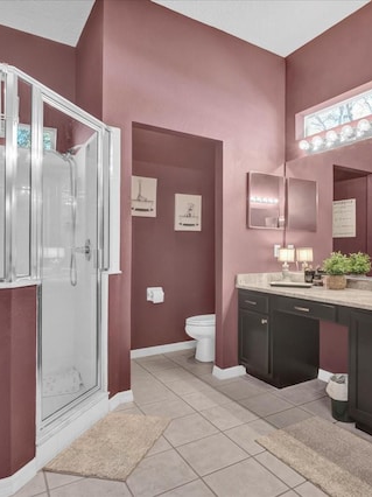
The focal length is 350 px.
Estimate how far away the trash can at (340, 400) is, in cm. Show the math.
Edges: (335, 373), (339, 421)
Physical size ≈ 34.2 cm
Size in the image = sqrt((339 - 335)^2 + (421 - 373)^2) = 48 px
Distance from the camera = focal length * physical size / size in the image = 350 * 34.2 / 48 = 249.4 cm
